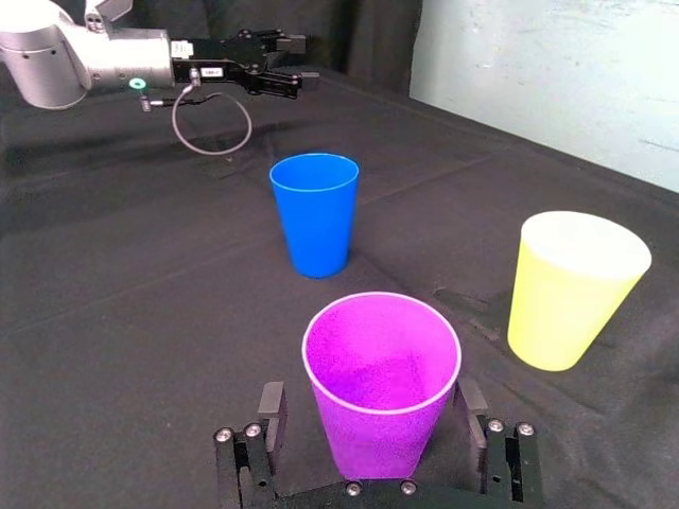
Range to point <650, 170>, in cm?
67.6 cm
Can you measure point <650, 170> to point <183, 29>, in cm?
87.7 cm
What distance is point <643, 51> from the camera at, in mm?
633 mm
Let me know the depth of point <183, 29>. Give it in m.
0.803 m
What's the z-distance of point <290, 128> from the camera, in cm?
60.1 cm
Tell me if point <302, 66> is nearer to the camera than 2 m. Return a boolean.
True
